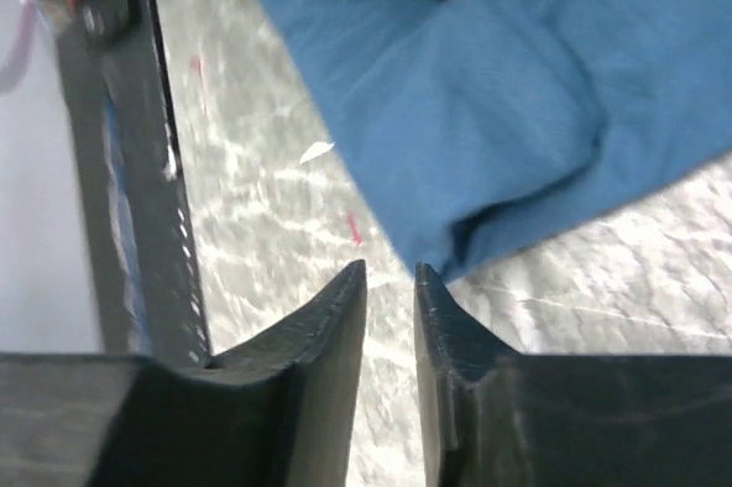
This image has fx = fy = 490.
To reach the cloth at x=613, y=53, the hand has to go right.
Along the tool axis, the cloth sits beyond the tool tip by 0.089 metres.
